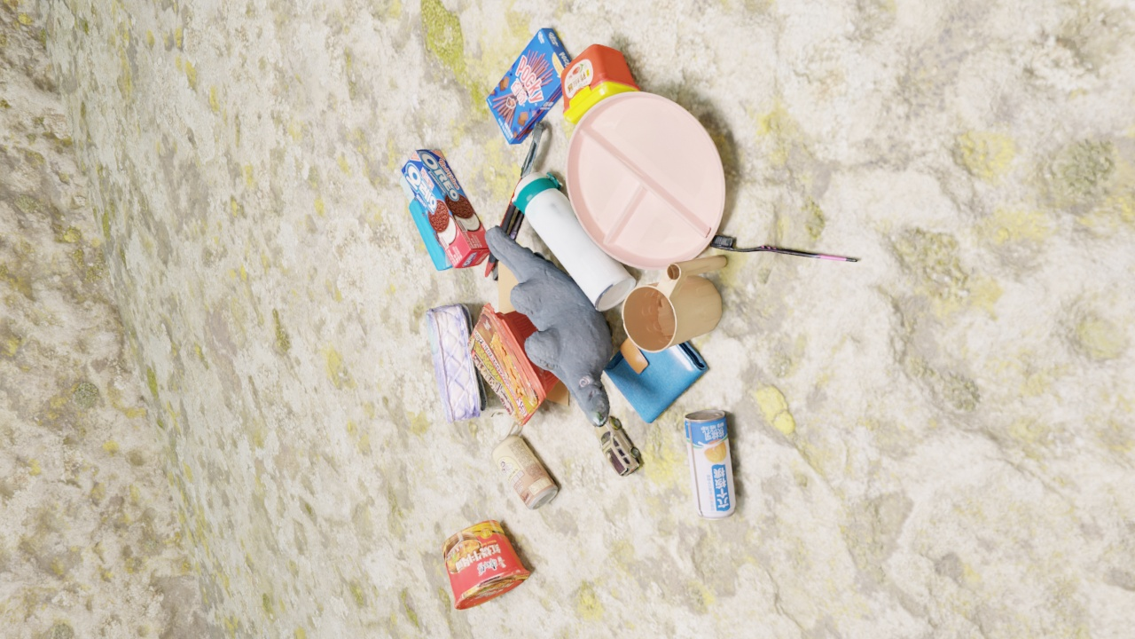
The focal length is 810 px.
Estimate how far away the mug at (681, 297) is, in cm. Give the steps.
Edges: (622, 305), (725, 266)
Actual size ≈ 13.6 cm
Size in pixels = √((725 − 622)² + (305 − 266)²) = 110 px
Depth = focal length × actual size / size in pixels = 810 × 13.6 / 110 = 100.1 cm
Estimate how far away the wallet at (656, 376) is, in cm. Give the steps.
Edges: (628, 401), (690, 342)
Actual size ≈ 11.6 cm
Size in pixels = √((690 − 628)² + (401 − 342)²) = 86 px
Depth = focal length × actual size / size in pixels = 810 × 11.6 / 86 = 109.3 cm
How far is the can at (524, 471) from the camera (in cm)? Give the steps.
Edges: (501, 440), (545, 504)
Actual size ≈ 12.5 cm
Size in pixels = √((545 − 501)² + (504 − 440)²) = 78 px
Depth = focal length × actual size / size in pixels = 810 × 12.5 / 78 = 129.8 cm
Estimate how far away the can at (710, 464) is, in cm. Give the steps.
Edges: (705, 409), (716, 518)
Actual size ≈ 14.2 cm
Size in pixels = √((716 − 705)² + (518 − 409)²) = 110 px
Depth = focal length × actual size / size in pixels = 810 × 14.2 / 110 = 104.6 cm
